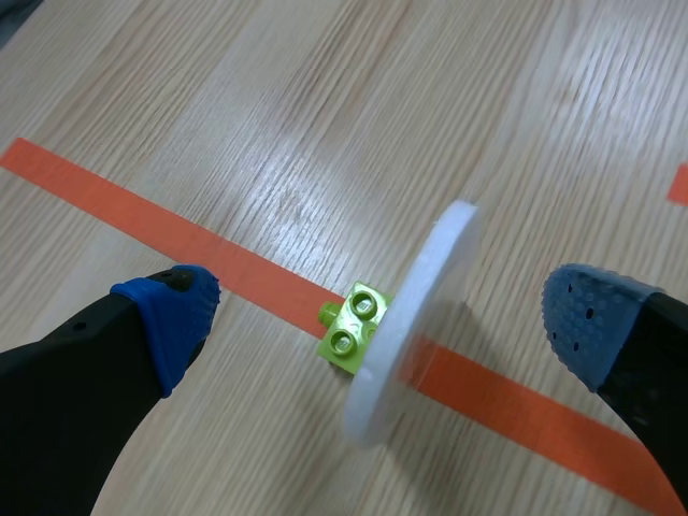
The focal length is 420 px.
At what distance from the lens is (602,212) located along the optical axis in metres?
0.177

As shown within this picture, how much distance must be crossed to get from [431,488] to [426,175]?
0.431 feet

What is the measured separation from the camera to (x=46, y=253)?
0.219 m

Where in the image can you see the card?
[413, 313]

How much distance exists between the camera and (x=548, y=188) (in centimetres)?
18.5

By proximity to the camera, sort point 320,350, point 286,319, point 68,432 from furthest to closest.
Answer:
point 286,319
point 320,350
point 68,432

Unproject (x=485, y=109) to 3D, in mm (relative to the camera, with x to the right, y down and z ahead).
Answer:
(66, -76, 203)

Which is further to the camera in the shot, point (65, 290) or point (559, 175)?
point (65, 290)

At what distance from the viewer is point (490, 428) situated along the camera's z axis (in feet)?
0.517

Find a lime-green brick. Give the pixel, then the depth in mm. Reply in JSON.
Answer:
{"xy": [353, 328], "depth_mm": 163}

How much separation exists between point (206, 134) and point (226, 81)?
3.6cm

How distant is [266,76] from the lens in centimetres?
23.3

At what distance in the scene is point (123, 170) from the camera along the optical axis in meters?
0.229

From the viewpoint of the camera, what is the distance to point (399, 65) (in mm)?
220

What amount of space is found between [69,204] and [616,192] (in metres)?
0.270

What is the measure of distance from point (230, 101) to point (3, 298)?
0.156m

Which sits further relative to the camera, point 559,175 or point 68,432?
point 559,175

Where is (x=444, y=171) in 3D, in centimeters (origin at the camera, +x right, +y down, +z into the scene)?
(4.5, -4.4, 19.6)

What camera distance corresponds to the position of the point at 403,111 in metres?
0.211
